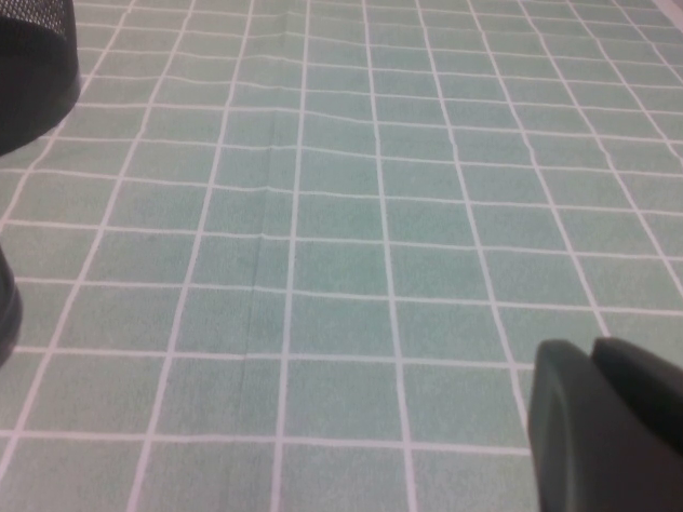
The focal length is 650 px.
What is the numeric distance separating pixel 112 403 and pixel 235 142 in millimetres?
199

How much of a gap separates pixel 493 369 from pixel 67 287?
0.650ft

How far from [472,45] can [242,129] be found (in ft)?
0.78

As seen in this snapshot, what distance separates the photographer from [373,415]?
0.27 metres

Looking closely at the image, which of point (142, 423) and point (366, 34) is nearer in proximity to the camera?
point (142, 423)

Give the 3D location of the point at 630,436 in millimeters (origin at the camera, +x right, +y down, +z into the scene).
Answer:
(36, 23, 82)

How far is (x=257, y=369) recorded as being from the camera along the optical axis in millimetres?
279

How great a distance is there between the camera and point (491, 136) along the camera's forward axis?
1.461ft

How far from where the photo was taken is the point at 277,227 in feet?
1.15

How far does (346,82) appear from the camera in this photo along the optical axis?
483 mm

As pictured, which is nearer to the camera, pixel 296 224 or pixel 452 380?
pixel 452 380

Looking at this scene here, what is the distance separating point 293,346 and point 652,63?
43.5cm

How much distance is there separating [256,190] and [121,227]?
0.08 metres

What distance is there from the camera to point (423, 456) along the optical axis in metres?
0.26

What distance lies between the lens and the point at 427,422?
26.7 cm

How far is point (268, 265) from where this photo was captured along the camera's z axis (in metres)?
0.33

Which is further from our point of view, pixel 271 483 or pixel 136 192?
pixel 136 192

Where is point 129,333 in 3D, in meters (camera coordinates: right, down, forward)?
(-0.093, 0.034, 0.288)

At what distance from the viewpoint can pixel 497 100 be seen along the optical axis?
1.586ft

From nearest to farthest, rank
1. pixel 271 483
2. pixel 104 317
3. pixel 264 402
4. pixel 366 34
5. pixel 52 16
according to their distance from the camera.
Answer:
pixel 271 483 < pixel 264 402 < pixel 104 317 < pixel 52 16 < pixel 366 34

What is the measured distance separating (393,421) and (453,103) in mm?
281

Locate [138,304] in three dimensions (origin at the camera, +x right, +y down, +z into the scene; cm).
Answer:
(-9.3, 2.2, 30.2)

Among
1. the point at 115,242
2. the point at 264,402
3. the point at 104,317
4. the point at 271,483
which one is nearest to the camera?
the point at 271,483
